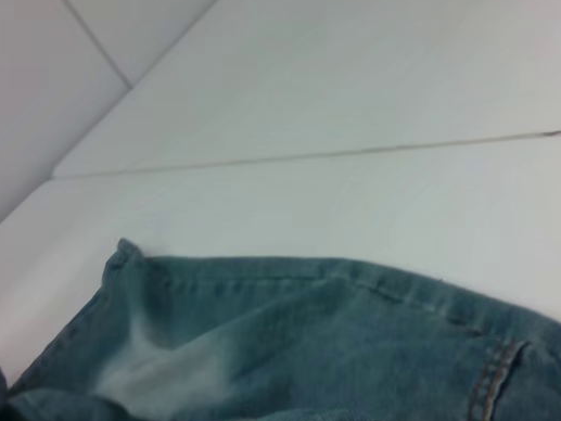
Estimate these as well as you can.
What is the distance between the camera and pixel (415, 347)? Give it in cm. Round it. Somewhere near 33 cm.
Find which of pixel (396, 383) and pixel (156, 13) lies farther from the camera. Pixel (156, 13) is deeper.
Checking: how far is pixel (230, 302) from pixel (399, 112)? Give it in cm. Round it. roughly 21 cm
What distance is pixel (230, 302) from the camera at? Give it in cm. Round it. Close to 45 cm.
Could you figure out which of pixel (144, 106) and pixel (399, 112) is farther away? Pixel (144, 106), I'd say.
